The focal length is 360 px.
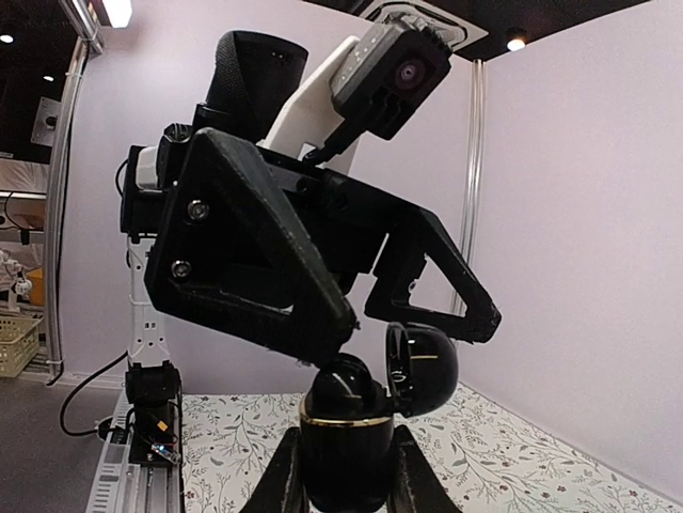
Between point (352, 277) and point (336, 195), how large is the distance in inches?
2.42

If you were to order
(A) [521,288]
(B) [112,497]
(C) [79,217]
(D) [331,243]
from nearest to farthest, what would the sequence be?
(D) [331,243] → (B) [112,497] → (C) [79,217] → (A) [521,288]

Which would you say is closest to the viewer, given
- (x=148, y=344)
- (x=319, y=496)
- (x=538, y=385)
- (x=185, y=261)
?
(x=319, y=496)

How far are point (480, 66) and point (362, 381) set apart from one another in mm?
1116

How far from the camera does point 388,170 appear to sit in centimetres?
87.8

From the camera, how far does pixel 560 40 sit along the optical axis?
67.6 cm

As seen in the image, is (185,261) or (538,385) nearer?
(185,261)

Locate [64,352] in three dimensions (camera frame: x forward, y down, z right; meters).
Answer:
(0.623, 0.214, -0.616)

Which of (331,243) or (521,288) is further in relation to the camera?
(521,288)

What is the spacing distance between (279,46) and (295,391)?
79.9cm

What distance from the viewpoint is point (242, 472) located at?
1.554 feet

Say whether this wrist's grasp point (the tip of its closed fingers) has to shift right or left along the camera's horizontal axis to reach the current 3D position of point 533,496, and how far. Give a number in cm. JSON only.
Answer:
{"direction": "right", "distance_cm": 30.3}

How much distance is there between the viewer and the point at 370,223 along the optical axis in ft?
0.596

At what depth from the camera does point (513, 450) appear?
0.581 m

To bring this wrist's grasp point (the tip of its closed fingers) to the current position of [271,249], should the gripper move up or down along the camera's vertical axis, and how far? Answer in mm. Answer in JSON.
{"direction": "up", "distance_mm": 54}

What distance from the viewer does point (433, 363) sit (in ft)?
0.247

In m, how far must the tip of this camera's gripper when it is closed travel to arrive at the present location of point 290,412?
0.666

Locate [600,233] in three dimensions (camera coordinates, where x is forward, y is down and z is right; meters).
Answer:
(0.611, -0.044, 0.522)

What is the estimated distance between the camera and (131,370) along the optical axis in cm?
46.6

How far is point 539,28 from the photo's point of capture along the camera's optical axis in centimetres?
228.6

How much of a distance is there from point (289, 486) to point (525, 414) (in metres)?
0.863

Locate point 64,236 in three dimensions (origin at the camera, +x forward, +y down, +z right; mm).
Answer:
(606, -38, -581)

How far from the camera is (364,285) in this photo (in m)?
0.884

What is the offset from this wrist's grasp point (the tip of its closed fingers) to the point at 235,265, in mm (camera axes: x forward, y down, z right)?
(48, -48, -44)

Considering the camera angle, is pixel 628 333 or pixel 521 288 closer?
pixel 628 333

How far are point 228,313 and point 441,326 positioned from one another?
10.5cm

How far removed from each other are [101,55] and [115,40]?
4.5 centimetres
